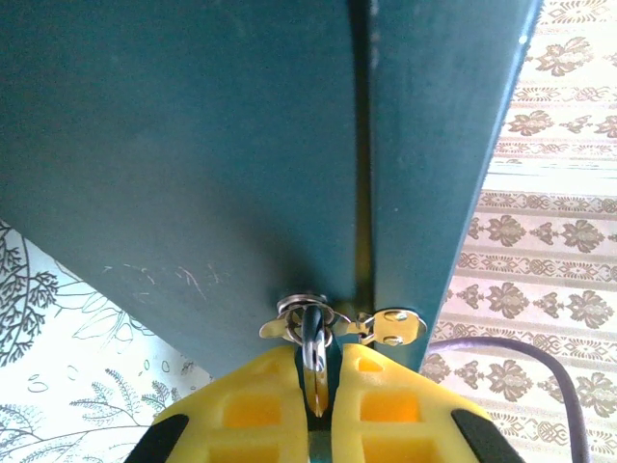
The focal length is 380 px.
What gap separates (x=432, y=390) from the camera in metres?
0.07

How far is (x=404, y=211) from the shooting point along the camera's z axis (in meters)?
0.06

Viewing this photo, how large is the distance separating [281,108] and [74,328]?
9.7cm

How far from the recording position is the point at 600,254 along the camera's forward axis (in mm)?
697

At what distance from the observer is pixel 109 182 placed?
0.07m

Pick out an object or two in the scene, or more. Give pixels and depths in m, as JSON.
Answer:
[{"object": "clasp", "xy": [306, 309], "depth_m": 0.083}, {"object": "padlock", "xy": [313, 349], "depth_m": 0.077}]

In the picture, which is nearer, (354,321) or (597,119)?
(354,321)

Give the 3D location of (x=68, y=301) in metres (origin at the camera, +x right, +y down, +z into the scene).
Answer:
(-0.068, 0.019, 0.103)

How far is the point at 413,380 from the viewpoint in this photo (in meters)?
0.07

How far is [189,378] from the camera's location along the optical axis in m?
0.17

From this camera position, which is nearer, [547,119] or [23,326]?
[23,326]

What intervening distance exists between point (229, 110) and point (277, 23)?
0.01 metres

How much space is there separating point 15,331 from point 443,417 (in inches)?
3.84

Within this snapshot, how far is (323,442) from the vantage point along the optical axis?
3.04 inches

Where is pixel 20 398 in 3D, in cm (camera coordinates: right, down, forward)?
(-7.2, 4.1, 9.2)

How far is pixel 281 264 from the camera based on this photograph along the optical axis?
0.08 meters

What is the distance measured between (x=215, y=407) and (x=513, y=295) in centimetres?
74.9

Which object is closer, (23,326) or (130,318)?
(23,326)
